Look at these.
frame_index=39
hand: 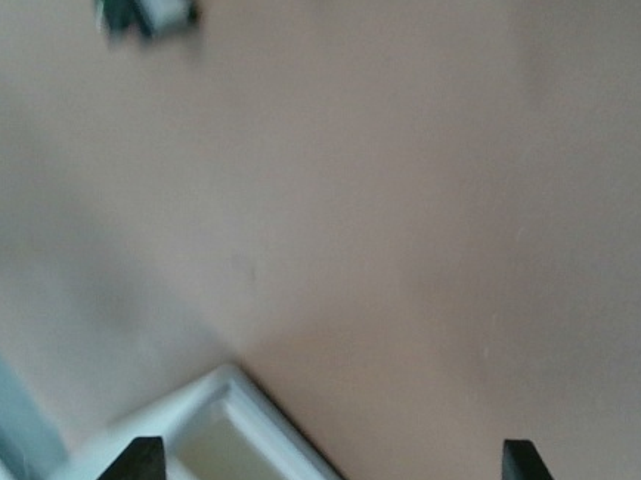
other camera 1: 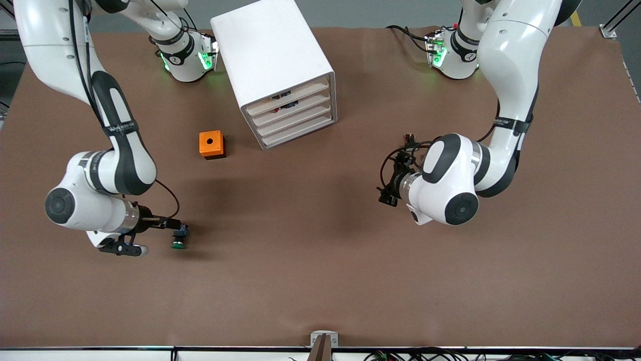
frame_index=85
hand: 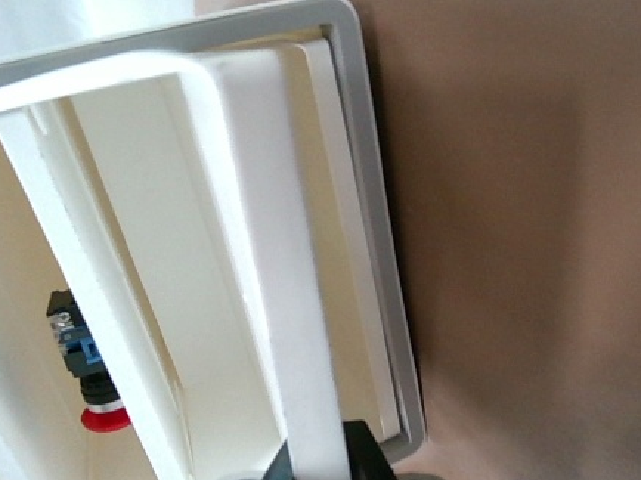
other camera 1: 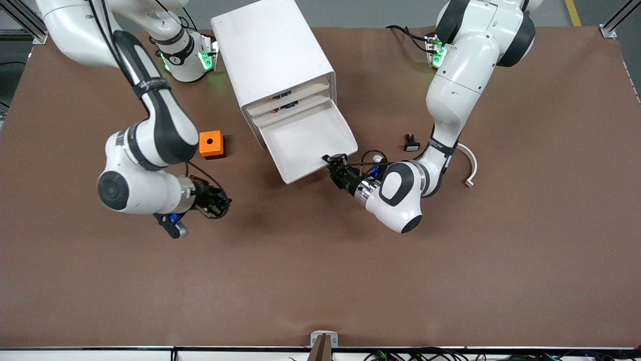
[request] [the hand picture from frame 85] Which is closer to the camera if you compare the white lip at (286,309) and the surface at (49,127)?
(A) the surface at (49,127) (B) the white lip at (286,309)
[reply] (B)
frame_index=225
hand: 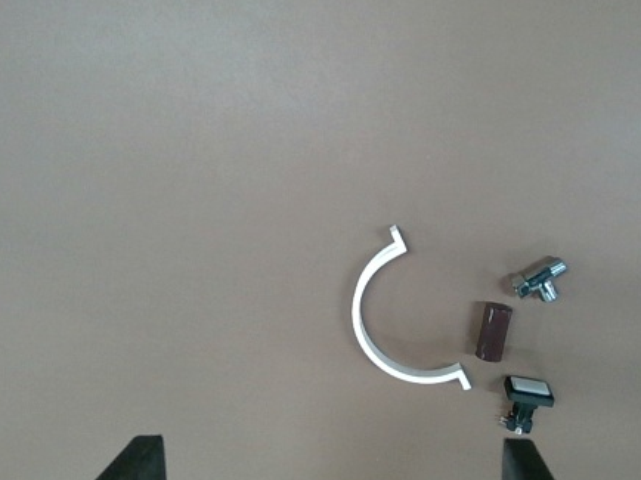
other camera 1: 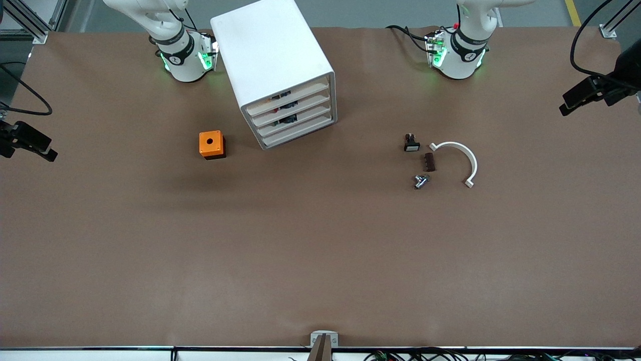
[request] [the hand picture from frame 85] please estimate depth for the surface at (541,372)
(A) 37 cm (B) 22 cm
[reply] (B)
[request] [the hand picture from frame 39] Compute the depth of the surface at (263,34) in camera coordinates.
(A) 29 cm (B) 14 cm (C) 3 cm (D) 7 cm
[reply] (A)
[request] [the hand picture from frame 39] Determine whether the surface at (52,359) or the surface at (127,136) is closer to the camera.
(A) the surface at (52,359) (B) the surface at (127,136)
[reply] (B)
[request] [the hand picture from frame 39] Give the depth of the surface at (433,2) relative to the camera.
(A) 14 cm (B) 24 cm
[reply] (B)
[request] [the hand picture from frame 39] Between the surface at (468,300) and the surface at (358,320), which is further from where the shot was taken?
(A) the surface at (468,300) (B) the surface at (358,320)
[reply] (B)
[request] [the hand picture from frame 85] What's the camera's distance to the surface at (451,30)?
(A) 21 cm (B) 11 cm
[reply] (A)
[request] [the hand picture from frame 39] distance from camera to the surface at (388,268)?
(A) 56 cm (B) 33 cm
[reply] (B)
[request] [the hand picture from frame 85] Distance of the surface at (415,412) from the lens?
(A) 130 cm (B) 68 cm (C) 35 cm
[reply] (C)
